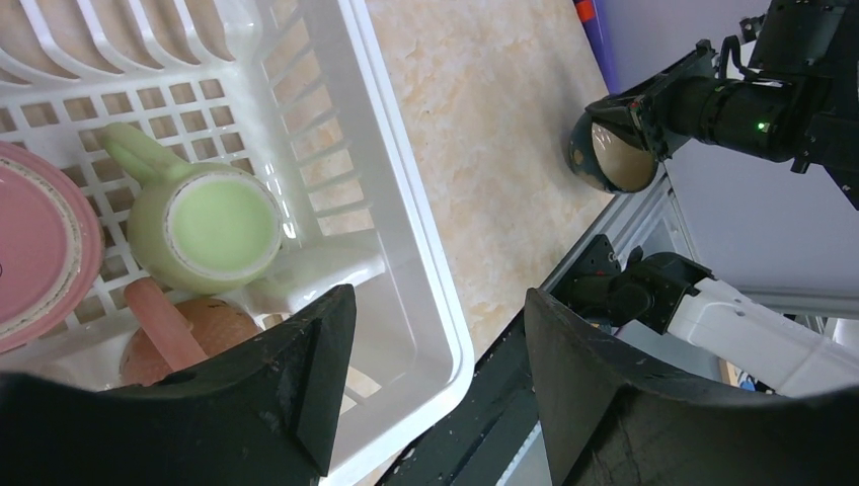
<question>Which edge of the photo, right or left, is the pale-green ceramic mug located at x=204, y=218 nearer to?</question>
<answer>Left</answer>
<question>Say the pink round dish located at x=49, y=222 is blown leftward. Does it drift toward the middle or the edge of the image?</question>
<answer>The edge</answer>
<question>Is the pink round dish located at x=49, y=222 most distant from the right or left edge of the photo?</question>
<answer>Right</answer>
